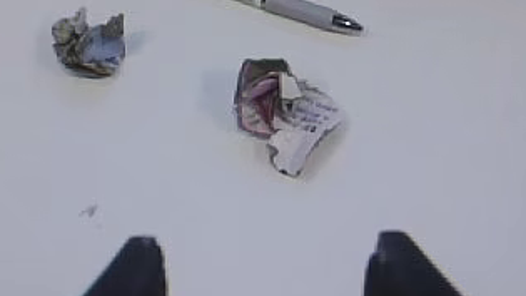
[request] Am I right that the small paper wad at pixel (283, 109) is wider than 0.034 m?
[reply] yes
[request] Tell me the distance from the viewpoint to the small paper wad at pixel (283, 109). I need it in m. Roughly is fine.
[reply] 0.39
